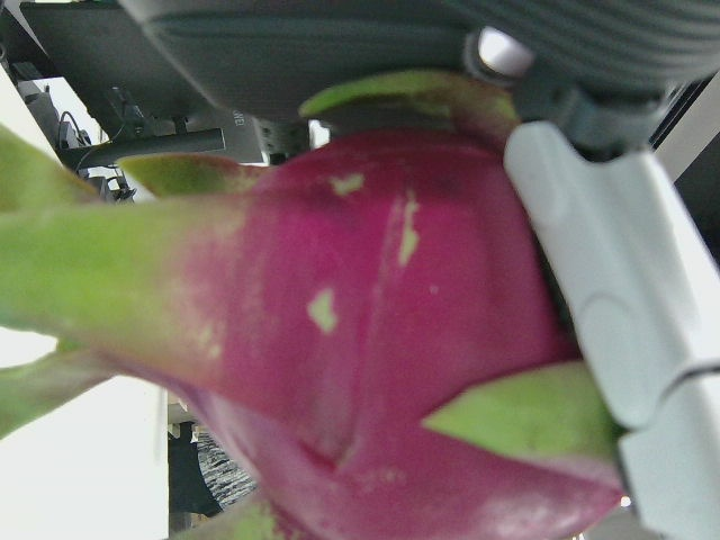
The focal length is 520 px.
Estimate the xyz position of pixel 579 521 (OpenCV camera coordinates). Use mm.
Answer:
(41, 48, 98)

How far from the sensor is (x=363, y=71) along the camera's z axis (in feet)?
0.315

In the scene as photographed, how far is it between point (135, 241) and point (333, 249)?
0.040m

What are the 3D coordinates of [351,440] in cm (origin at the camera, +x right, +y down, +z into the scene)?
(-0.2, 3.0, 9.1)

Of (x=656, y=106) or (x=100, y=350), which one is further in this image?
(x=100, y=350)

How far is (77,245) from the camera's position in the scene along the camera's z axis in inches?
4.05

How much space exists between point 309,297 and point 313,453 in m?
0.029

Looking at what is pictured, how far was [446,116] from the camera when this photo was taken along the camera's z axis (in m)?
0.104

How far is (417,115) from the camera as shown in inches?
4.09

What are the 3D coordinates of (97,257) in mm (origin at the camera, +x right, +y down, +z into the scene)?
(-52, -2, 102)

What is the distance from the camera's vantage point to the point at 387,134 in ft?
0.342

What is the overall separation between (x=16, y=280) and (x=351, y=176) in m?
0.070

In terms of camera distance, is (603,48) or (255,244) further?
(255,244)

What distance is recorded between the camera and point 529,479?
0.093 meters

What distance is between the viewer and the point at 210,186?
12.6 centimetres

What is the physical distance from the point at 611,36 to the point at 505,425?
0.060 metres

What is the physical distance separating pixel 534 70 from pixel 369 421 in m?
0.064

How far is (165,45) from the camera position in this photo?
0.303 ft

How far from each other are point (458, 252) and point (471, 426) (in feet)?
0.095

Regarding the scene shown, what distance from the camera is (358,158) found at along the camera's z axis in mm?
100
